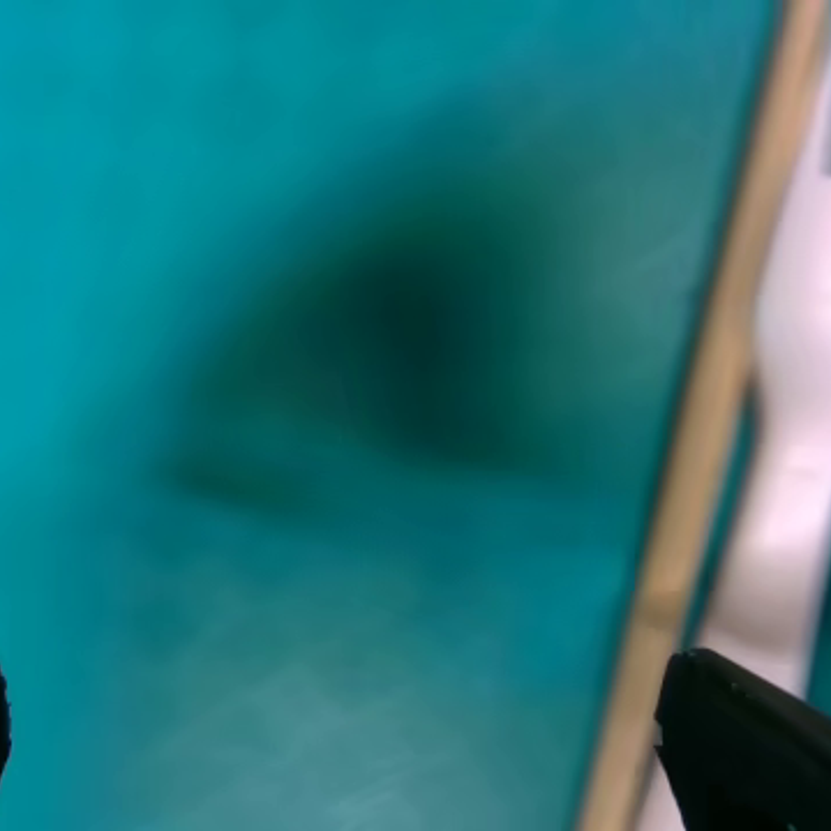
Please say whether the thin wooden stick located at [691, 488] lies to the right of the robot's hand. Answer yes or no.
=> Yes
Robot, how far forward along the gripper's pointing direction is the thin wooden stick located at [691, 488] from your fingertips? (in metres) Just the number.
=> 0.026
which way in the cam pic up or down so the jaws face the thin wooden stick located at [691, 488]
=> up
